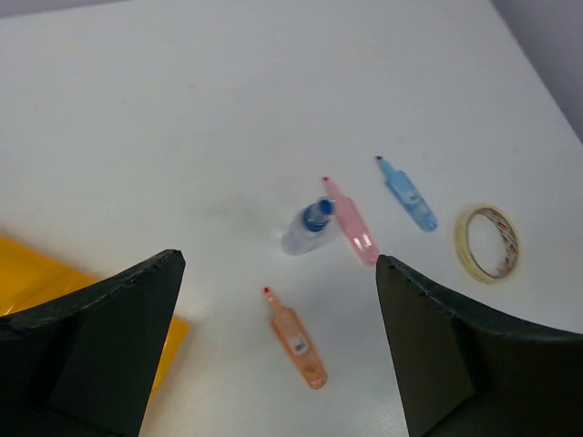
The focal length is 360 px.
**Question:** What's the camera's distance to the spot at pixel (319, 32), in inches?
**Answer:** 19.8 in

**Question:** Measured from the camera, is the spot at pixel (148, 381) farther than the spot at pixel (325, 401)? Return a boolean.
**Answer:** False

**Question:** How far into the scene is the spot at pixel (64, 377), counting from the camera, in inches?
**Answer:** 3.0 in

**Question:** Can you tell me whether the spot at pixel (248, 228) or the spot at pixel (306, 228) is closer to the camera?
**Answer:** The spot at pixel (306, 228)

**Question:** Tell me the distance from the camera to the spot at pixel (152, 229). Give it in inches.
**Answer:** 14.9 in

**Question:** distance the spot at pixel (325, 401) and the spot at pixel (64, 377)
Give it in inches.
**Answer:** 13.2 in

